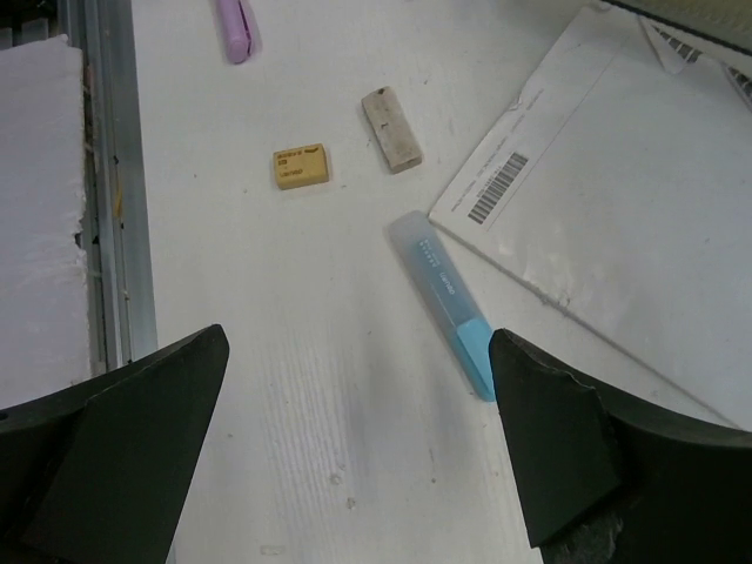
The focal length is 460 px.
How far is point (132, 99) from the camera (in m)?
0.336
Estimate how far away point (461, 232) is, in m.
0.277
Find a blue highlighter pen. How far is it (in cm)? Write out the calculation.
Position in the image: (442, 288)
Edge pixels: (433, 317), (470, 296)
Size in the image = √((470 − 433)² + (317 − 296)²) = 43 px
True size ≈ 2.4 cm
Depth = focal length × true size / size in the image = 460 × 2.4 / 43 = 25.7 cm
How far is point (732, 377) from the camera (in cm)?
24.5
